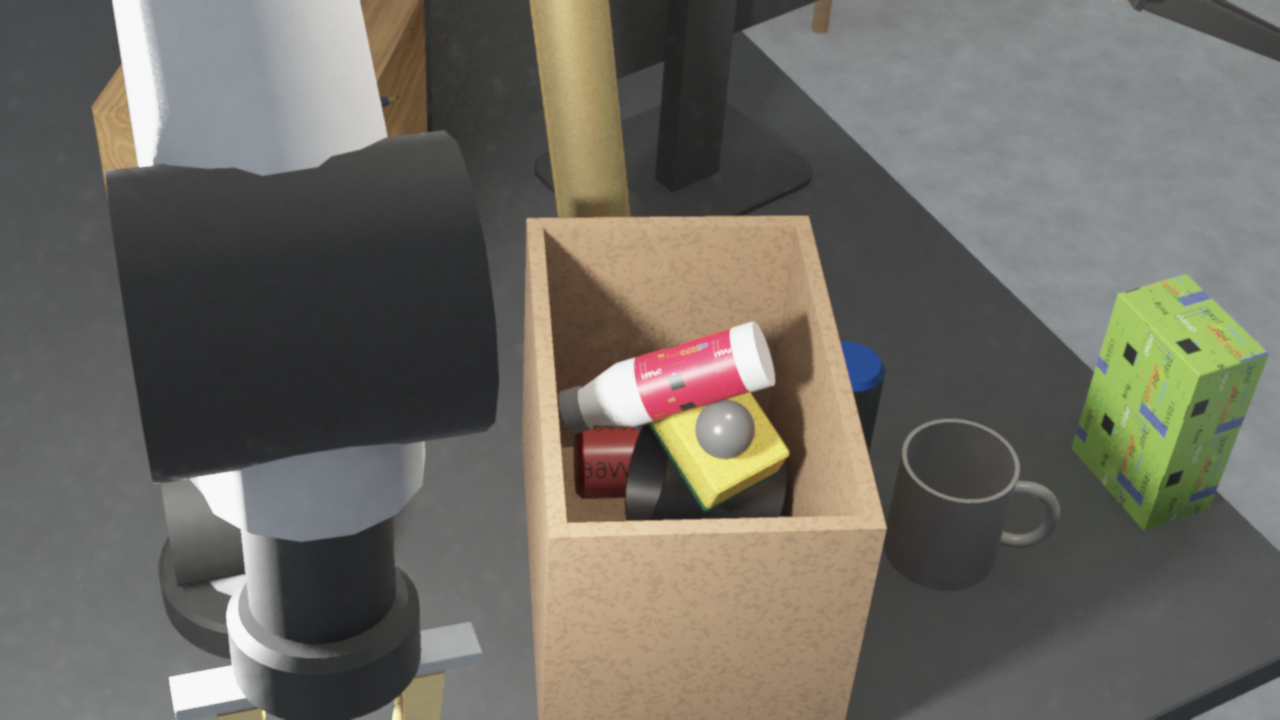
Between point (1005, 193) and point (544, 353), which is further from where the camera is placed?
point (1005, 193)

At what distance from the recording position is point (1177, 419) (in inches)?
52.64

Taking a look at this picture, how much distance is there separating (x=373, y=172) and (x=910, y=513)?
797 millimetres

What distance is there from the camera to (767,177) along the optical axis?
170.1cm

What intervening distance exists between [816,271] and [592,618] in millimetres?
301

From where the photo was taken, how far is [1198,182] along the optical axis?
285.9cm

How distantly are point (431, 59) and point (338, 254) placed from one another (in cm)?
87.7

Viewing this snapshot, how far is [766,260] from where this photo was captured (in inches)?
52.26

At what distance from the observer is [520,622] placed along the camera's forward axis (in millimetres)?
1310

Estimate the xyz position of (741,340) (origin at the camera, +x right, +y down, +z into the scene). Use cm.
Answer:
(6.6, -1.3, 119.7)

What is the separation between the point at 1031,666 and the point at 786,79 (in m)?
0.739

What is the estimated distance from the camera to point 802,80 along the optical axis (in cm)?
300.5

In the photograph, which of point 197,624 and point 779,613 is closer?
point 779,613

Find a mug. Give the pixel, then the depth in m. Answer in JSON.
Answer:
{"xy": [951, 527], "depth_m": 1.310}

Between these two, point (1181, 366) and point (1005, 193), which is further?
point (1005, 193)

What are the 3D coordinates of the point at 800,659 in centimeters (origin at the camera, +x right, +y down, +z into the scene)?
(10.2, 19.0, 117.5)

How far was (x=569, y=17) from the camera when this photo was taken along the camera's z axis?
1.285m

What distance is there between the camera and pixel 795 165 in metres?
1.717

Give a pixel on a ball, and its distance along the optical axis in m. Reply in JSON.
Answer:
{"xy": [725, 429], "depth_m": 1.212}
